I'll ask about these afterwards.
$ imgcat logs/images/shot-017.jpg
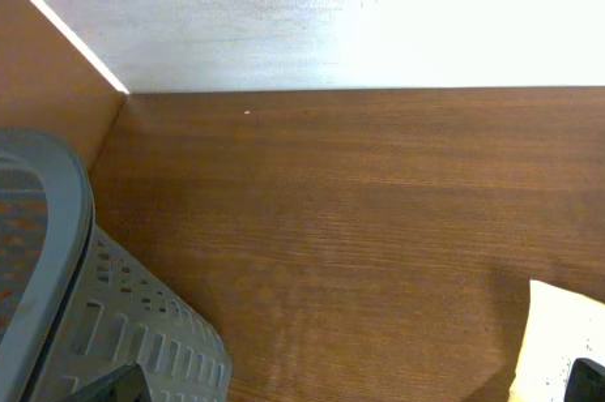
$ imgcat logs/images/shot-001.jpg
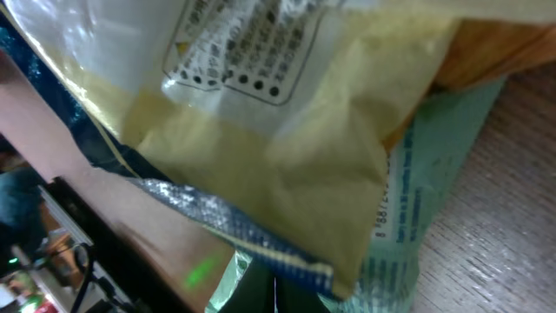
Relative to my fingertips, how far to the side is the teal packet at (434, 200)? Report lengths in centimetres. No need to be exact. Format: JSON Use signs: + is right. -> {"right_cm": 5}
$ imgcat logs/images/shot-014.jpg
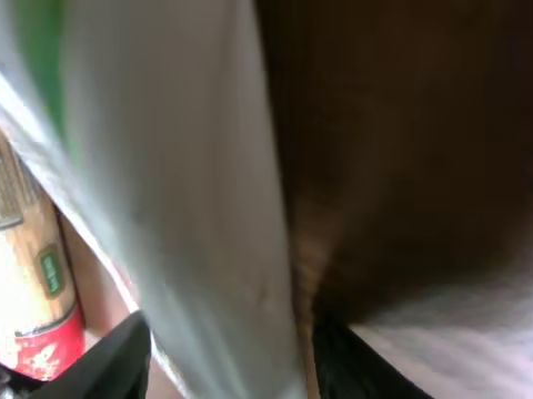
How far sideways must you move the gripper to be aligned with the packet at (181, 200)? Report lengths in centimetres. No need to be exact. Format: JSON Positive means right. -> {"right_cm": -1}
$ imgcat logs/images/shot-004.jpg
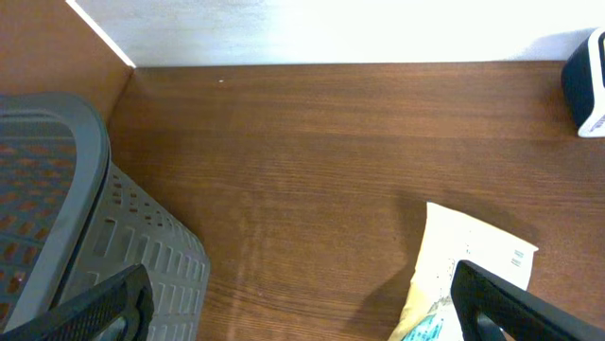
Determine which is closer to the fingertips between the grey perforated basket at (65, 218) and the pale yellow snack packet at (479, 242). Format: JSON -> {"answer": "grey perforated basket"}
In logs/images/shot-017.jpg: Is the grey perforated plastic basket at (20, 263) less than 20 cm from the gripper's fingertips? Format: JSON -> {"answer": false}
